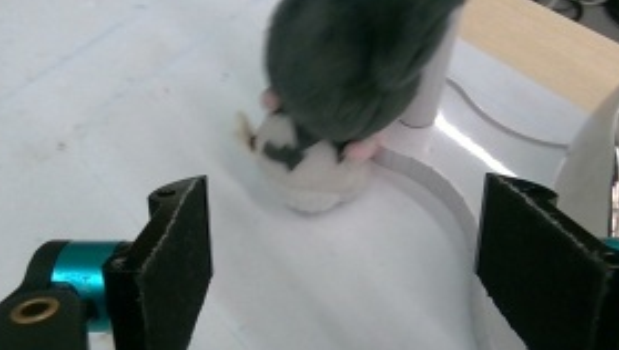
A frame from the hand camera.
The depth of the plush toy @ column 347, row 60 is 6 inches.
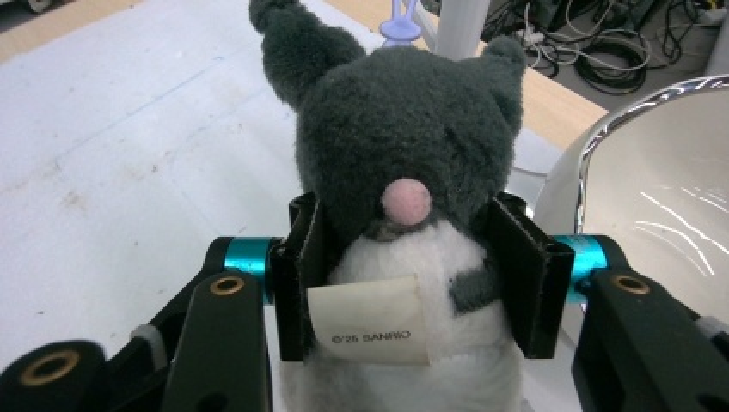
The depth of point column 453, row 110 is 3 inches.
